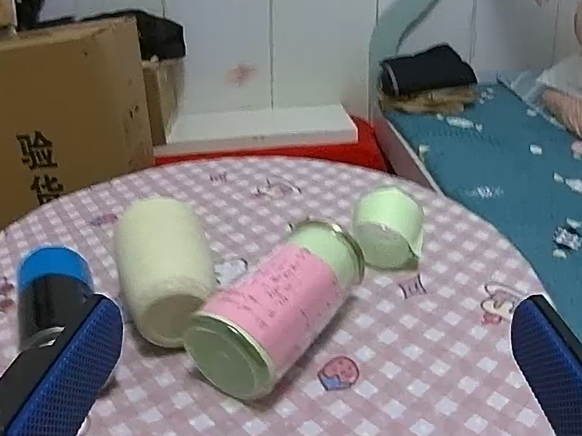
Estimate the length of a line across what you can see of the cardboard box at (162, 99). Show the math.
Real span ~ 27.5 cm
Edges: (162, 61), (162, 144)
Span in pixels = 144 - 61 = 83 px
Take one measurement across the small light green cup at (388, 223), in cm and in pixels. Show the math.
Real span ~ 7.1 cm
Edges: (388, 187), (388, 269)
Span in pixels = 269 - 187 = 82 px
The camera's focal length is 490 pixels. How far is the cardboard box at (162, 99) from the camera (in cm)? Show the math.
Distance from the camera = focal length * real span / span in pixels = 490 * 27.5 / 83 = 162.3 cm
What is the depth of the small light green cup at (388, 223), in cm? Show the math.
Distance from the camera = focal length * real span / span in pixels = 490 * 7.1 / 82 = 42.4 cm
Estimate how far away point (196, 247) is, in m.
0.347
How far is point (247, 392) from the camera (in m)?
0.280
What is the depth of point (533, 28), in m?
1.865
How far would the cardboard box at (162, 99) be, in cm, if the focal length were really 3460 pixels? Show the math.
Distance from the camera = focal length * real span / span in pixels = 3460 * 27.5 / 83 = 1146.4 cm
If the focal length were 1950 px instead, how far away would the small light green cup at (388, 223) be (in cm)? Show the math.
Distance from the camera = focal length * real span / span in pixels = 1950 * 7.1 / 82 = 168.8 cm
